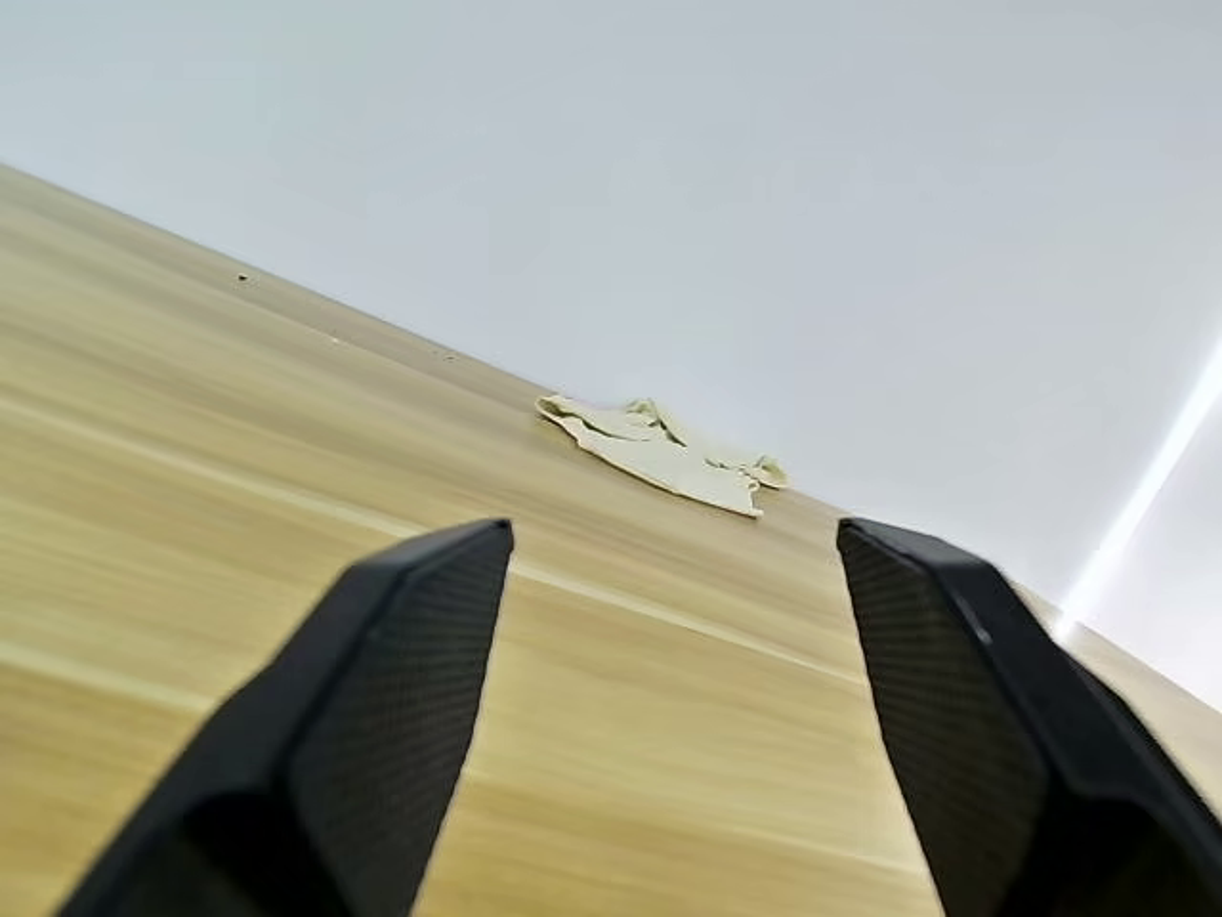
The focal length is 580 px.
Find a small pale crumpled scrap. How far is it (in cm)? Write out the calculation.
Location: (659, 449)
Endpoints: (551, 395), (755, 494)
Apparent span = √((755 - 551)² + (494 - 395)²) = 227 px
Physical span ≈ 22.1 cm
Distance = focal length · physical span / apparent span = 580 · 22.1 / 227 = 56.5 cm
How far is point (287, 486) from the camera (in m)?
0.246
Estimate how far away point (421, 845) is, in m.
0.070
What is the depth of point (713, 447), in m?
0.608
